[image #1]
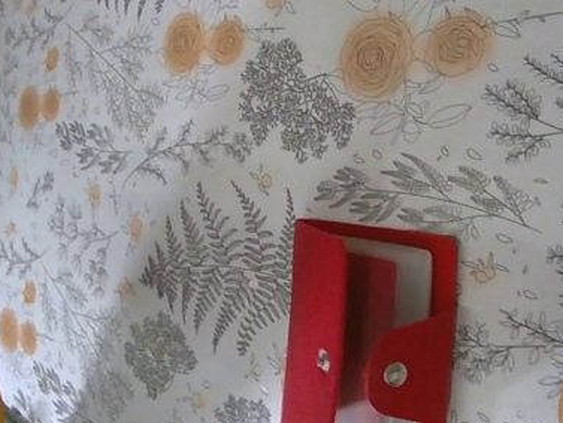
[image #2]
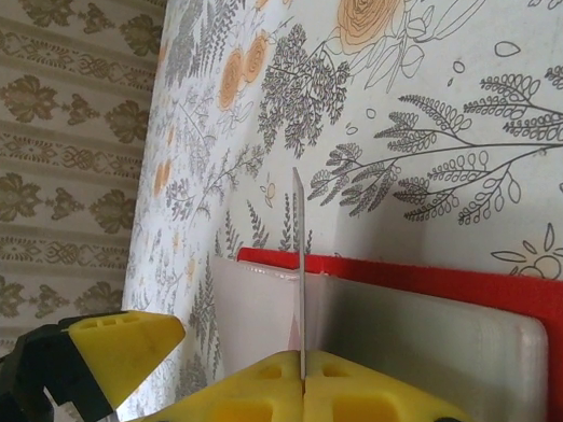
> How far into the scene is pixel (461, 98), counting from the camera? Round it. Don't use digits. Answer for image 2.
four inches
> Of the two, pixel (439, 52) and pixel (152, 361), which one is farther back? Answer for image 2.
pixel (152, 361)
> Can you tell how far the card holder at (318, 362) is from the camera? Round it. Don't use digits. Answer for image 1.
ten inches
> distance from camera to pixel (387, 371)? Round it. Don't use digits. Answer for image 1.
nine inches
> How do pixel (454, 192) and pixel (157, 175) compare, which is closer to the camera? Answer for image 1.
pixel (454, 192)
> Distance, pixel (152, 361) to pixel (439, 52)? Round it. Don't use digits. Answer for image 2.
nine inches
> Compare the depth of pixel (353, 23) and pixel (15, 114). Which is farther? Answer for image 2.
pixel (15, 114)
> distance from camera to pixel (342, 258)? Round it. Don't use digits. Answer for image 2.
five inches
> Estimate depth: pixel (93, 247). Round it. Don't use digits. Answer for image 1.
seventeen inches
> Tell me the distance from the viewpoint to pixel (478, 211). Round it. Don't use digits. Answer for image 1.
ten inches
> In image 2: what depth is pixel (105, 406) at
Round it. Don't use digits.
ten inches
